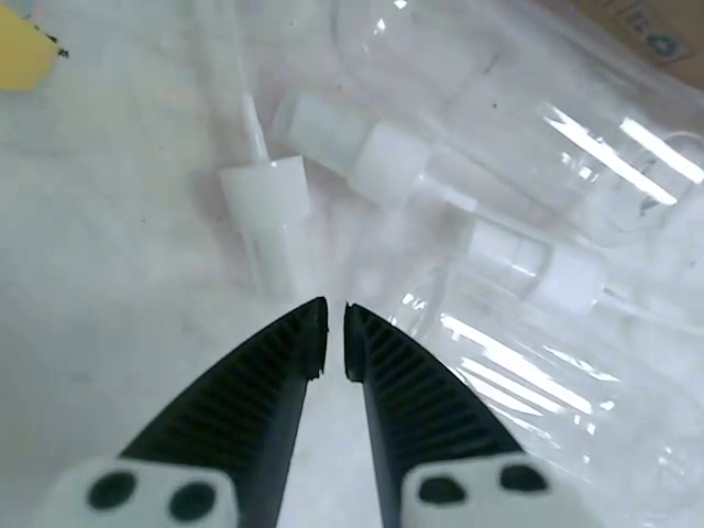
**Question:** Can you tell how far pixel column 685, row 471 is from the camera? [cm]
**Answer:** It's about 19.9 centimeters away.

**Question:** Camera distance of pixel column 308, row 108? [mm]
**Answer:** Pixel column 308, row 108 sits about 152 millimeters away.

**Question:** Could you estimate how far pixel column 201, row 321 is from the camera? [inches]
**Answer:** Estimated at 6.5 inches.

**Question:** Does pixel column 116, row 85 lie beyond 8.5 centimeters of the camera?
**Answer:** yes

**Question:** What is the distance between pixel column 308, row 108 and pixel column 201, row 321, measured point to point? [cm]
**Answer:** They're about 7.7 centimeters apart.

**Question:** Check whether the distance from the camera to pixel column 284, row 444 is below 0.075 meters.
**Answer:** no

